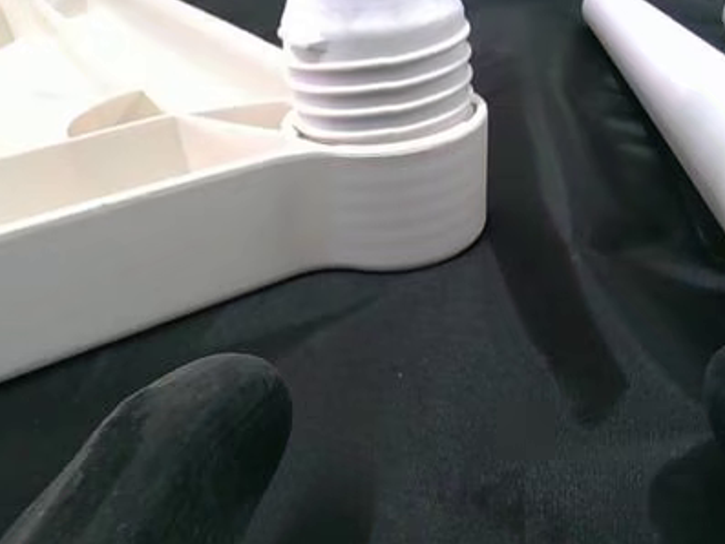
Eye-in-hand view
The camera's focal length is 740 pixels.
Taking depth into account, the point at <623, 114> and the point at <651, 391> are 14.8 cm apart.
The range from the camera to the point at <545, 95> is 27.2 cm.
The range from the camera to the point at <229, 309> is 17.6 cm.
In this image, the depth of the point at <623, 114> is roughly 25.3 cm.
The estimated depth of the point at <176, 470> from the camera is 7.1 cm.
Measured from the camera, the closer of the point at <651, 391> and the point at <641, 39> is the point at <651, 391>.
Going straight from the point at <641, 39> to the point at <176, 470> covers 23.5 cm.
From the viewpoint of this photo, the point at <457, 437> is 13.0 cm away.
